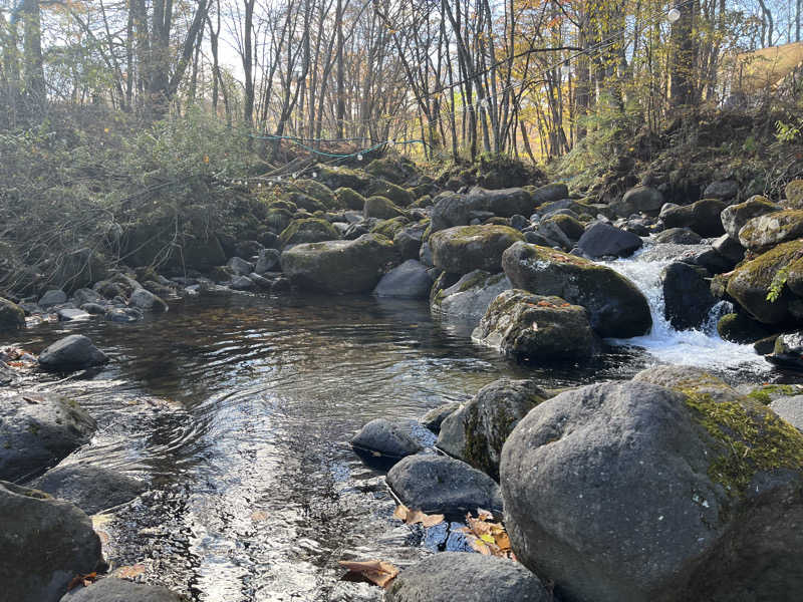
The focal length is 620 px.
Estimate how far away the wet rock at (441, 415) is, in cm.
546.1
